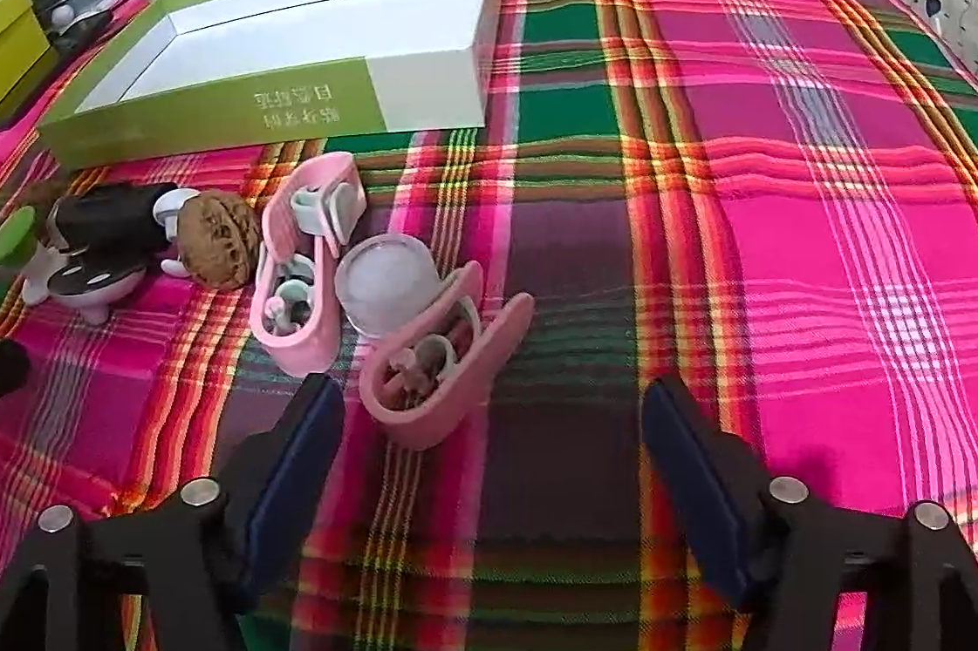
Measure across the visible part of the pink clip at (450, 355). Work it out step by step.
Actual size ≈ 2.6 cm
Endpoints: (415, 319), (489, 395)
Apparent size = √((489 − 415)² + (395 − 319)²) = 106 px
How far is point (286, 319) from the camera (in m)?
0.142
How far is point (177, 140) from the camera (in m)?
0.212
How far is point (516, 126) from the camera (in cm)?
19.4
